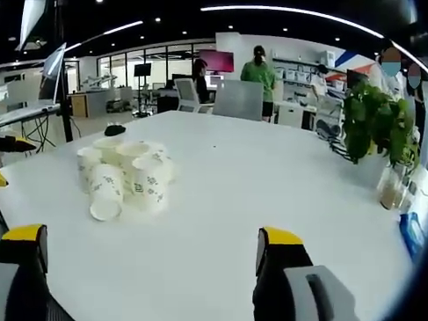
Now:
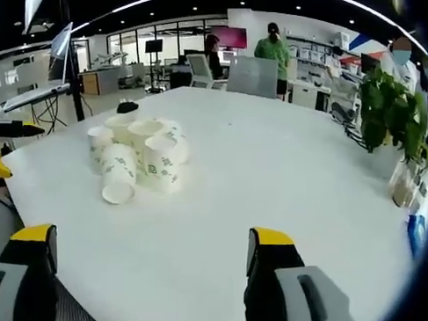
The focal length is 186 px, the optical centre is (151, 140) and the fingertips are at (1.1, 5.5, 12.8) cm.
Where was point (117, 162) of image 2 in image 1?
[105, 181]
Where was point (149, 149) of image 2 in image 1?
[136, 169]
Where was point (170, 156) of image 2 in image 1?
[156, 176]
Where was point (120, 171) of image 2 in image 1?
[107, 190]
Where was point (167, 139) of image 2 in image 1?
[153, 160]
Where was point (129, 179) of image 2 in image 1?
[116, 197]
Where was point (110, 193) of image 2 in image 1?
[97, 211]
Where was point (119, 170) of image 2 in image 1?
[107, 188]
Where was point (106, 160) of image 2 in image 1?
[94, 179]
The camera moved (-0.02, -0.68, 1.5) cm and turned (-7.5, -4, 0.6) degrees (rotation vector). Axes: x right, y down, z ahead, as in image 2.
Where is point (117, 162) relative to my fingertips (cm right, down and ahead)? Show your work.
Same point in image 1: (105, 181)
Lens distortion: small
Corrected for the turn = (105, 181) rotated by (7.5, 4, -0.6) degrees = (120, 156)
Disparity in y = 156 - 162 = -6 px, too small to triangulate
Depth ~ 29.6 cm
Right of the camera = (x - centre x) * depth / focal length = (117 - 151) * 29.6 / 186 = -5.4 cm
Down from the camera = (y - centre y) * depth / focal length = (162 - 140) * 29.6 / 186 = 3.5 cm
From the fingertips = (right, down, depth) - fingertips = (-5.4, 3.5, 29.6) - (1.1, 5.5, 12.8) = (-6.5, -2.0, 16.8) cm
Between the fingers? no
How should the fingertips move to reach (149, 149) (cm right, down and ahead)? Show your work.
Same point in image 1: (136, 169)
Lens distortion: small
Corrected for the turn = (136, 169) rotated by (7.5, 4, -0.6) degrees = (149, 144)
Disparity in y = 144 - 149 = -5 px, too small to triangulate
Depth ~ 29.0 cm
Right of the camera = (x - centre x) * depth / focal length = (149 - 151) * 29.0 / 186 = -0.3 cm
Down from the camera = (y - centre y) * depth / focal length = (149 - 140) * 29.0 / 186 = 1.4 cm
From the fingertips = (right, down, depth) - fingertips = (-0.3, 1.4, 29.0) - (1.1, 5.5, 12.8) = (-1.4, -4.1, 16.2) cm
Between the fingers? no
